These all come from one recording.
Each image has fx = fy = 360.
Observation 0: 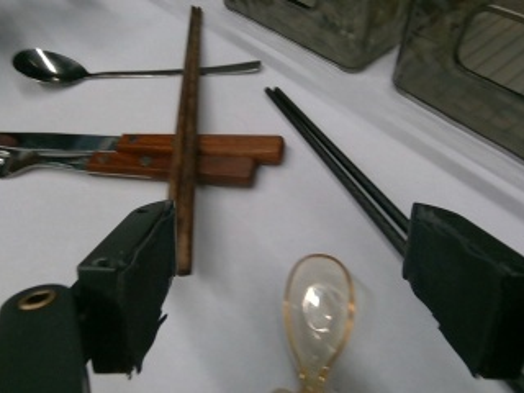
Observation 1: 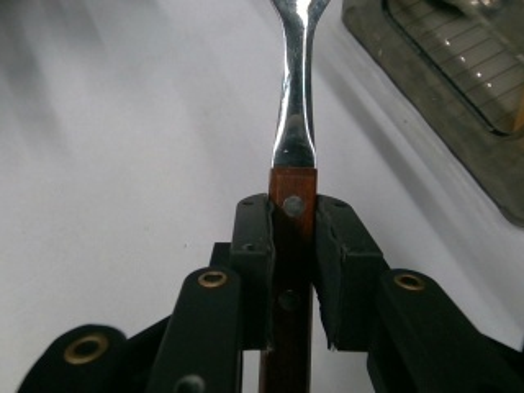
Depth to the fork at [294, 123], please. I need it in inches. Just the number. 3.3
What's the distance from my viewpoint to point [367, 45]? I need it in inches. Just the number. 7.5
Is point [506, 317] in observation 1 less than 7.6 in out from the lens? yes
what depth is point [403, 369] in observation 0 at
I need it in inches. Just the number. 5.2
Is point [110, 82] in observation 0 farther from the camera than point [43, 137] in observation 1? yes
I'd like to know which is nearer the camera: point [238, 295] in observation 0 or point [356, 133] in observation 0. point [238, 295] in observation 0
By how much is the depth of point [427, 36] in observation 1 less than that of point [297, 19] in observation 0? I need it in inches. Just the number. 3.6
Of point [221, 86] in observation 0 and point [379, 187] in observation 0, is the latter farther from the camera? no
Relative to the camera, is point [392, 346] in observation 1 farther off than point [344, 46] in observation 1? no
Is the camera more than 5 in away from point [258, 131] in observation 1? yes
